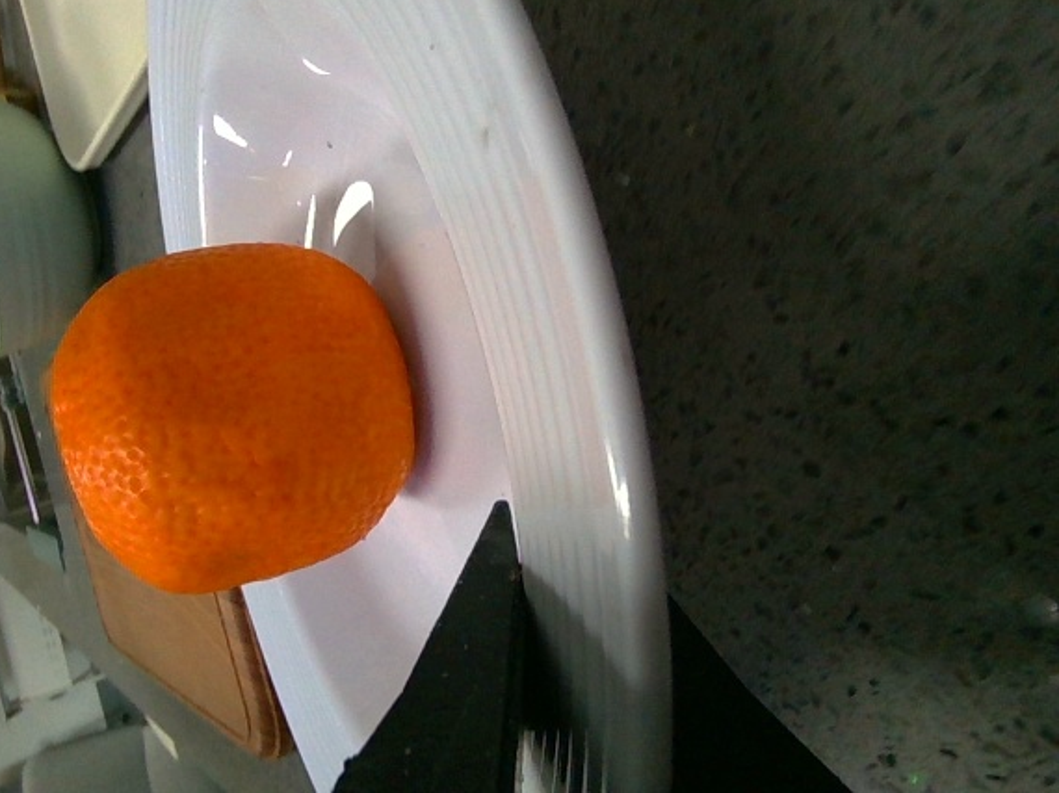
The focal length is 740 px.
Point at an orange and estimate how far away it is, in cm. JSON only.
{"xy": [233, 413], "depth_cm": 12.5}
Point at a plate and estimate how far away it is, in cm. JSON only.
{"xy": [428, 125], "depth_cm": 7.5}
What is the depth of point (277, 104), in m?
0.167
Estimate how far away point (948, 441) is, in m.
0.097
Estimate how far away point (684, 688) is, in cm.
6.8
